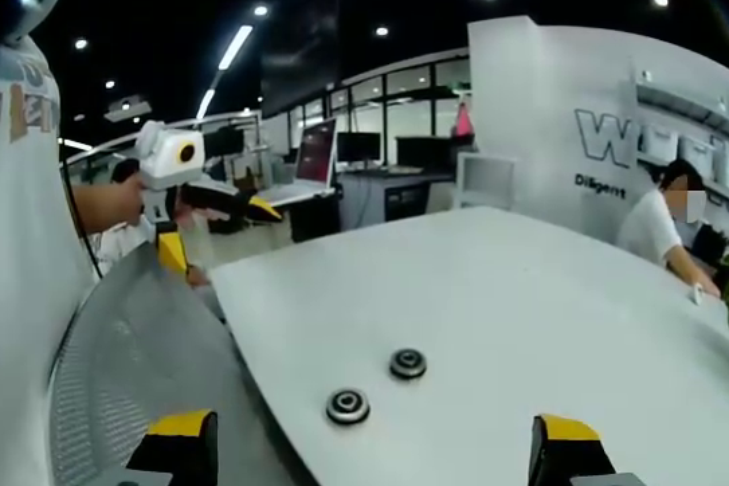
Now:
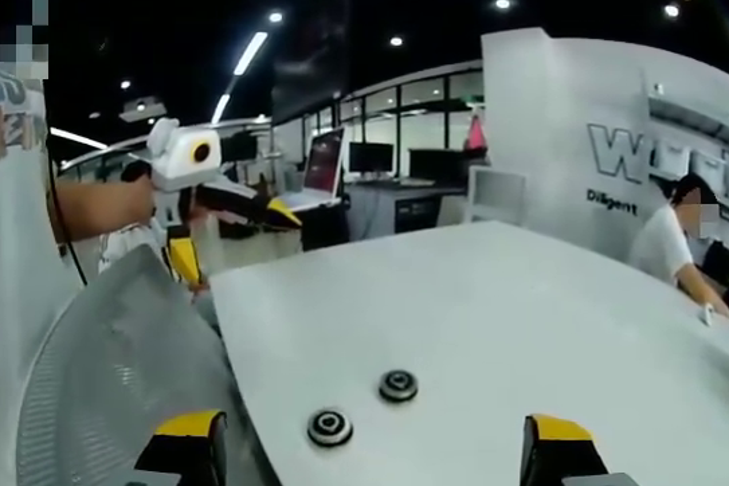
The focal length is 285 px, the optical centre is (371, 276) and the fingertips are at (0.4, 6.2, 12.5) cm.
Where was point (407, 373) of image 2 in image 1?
[416, 352]
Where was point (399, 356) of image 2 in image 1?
[405, 337]
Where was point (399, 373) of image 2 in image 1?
[408, 352]
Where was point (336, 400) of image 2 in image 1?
[351, 380]
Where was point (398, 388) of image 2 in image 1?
[408, 366]
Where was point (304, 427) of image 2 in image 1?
[322, 406]
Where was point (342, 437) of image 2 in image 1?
[360, 415]
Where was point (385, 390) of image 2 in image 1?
[396, 367]
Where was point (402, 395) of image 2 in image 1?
[411, 372]
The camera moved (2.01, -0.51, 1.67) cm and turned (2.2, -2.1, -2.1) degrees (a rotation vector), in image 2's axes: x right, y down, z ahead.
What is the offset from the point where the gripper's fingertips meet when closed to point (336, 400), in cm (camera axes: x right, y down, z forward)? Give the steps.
Match in image 1: (351, 380)
Lens distortion: small
Without the rotation = (351, 380) rotated by (-2.2, 2.1, 2.1) degrees = (357, 392)
Parallax in x = 357 − 336 = 21 px
Pixels from centre = 357 − 371 = -14 px
Depth = (focal length × move right − pixels from centre × move ahead) / parallax = (285 × 2.01 − (-14) × 1.67) / 21 = (572.85 − (-23.38)) / 21 = 596.23 / 21 = 28.4 cm
Right of the camera ≈ -3.8 cm
Down from the camera ≈ 13.4 cm
From the fingertips = (right, down, depth) − fingertips = (-3.8, 13.4, 28.4) − (0.4, 6.2, 12.5) = (-4.2, 7.2, 15.9) cm
Is that point where the fingertips would close? no
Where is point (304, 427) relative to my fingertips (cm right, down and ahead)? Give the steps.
Match in image 1: (322, 406)
Lens distortion: too large to triangulate
Estimated depth ≈ 25.5 cm
Right of the camera ≈ -6.9 cm
Down from the camera ≈ 15.4 cm
From the fingertips = (right, down, depth) − fingertips = (-6.9, 15.4, 25.5) − (0.4, 6.2, 12.5) = (-7.3, 9.2, 13.0) cm
Is that point where the fingertips would close? no
